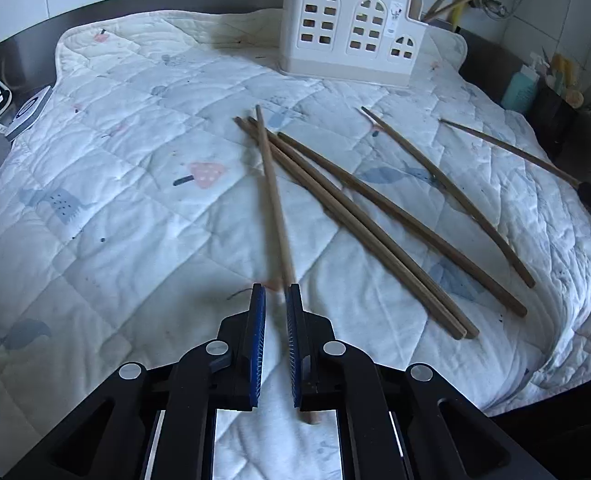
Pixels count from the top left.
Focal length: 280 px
Depth reading at the spot at pixel (x=258, y=68) (centimeters)? Just the number.

31.1

I'd like to know which is nearer the camera: the spot at pixel (x=111, y=107) or the spot at pixel (x=261, y=194).

spot at pixel (x=261, y=194)

What is the distance between the camera and the spot at pixel (x=103, y=102) (centimeters)? Just the number.

23.4

